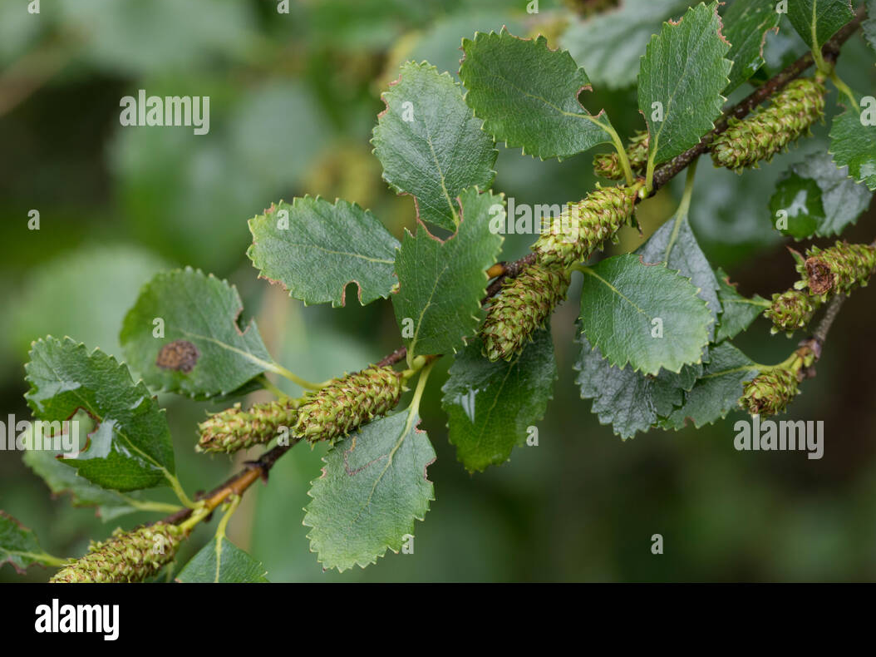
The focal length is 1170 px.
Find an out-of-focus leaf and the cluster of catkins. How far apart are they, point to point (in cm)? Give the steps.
Out-of-focus leaf: at (109, 411), depth ~ 19.3 cm
Cluster of catkins: at (305, 412), depth ~ 17.3 cm
Gap across the image ~ 3.6 cm
Depth gap = 19.3 - 17.3 = 2.0 cm
Distance = sqrt(gap across the image**2 + depth gap**2) = sqrt(3.6**2 + 2.0**2) = 4.1 cm
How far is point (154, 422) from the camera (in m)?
0.195
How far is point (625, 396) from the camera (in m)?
0.187
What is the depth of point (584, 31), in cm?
24.8
